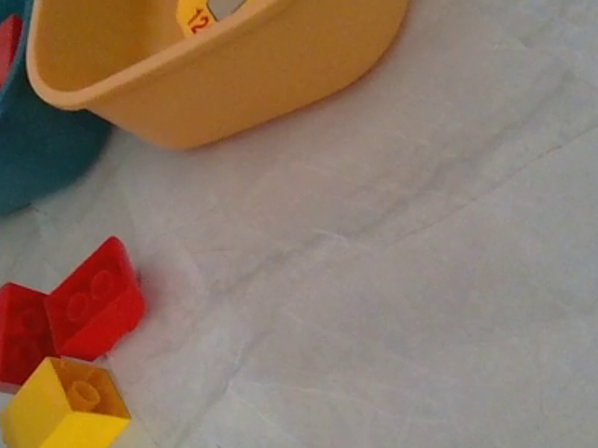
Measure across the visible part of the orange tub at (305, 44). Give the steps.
Physical size ~ 15.4 cm
Edge pixels: (28, 43), (392, 43)
Size in pixels = 392 - 28 = 364 px
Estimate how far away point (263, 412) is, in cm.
22.1
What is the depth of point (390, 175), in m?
0.220
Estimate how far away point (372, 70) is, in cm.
23.7
